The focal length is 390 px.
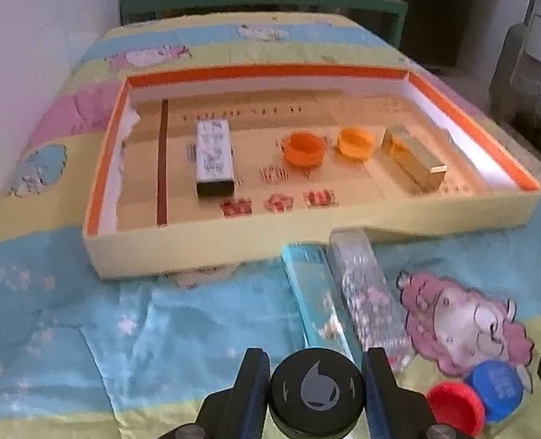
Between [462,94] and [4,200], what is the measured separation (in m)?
2.18

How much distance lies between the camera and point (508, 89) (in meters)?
1.36

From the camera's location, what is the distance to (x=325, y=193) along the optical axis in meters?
0.26

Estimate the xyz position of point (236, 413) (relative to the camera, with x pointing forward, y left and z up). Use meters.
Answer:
(0.084, 0.009, -0.045)

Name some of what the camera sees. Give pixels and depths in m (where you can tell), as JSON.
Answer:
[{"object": "teal box", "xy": [316, 298], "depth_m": 0.187}, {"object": "gold box", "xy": [415, 160], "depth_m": 0.279}, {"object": "clear patterned box", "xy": [367, 299]}, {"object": "orange-rimmed tray", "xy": [258, 246], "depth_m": 0.209}, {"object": "red cap", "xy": [456, 406], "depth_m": 0.145}, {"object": "black round cap", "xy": [317, 404], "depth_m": 0.100}]

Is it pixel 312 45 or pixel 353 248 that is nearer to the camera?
pixel 353 248

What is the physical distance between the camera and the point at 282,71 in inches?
14.82

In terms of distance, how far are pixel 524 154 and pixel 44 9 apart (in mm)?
568

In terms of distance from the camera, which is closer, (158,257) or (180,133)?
(158,257)

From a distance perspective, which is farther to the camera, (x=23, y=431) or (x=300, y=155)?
(x=300, y=155)

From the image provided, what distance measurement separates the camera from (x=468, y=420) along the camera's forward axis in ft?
0.46

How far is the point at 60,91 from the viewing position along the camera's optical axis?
1.399 feet

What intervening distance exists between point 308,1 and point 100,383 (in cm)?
106.9

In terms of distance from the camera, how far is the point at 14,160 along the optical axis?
30.4 cm

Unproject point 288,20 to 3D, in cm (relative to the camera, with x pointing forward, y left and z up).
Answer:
(69.1, -2.4, 38.7)

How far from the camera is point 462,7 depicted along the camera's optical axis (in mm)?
1881

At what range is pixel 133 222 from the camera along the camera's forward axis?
23.6 cm

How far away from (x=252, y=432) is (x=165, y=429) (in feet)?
0.26
